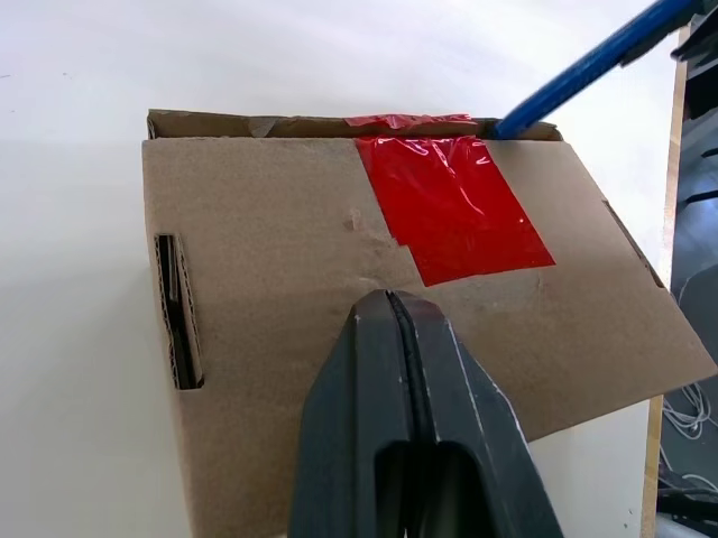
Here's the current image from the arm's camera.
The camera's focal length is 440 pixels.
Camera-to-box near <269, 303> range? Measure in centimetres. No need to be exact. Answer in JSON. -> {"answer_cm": 10}
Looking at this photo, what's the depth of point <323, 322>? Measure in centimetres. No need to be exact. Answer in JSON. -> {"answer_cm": 10}
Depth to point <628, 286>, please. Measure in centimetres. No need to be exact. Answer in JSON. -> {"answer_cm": 13}
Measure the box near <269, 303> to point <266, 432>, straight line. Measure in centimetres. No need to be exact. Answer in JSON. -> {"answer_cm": 3}
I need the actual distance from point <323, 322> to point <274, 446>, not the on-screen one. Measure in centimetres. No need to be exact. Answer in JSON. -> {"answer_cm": 3}
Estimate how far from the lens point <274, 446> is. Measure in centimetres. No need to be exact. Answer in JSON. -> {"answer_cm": 8}
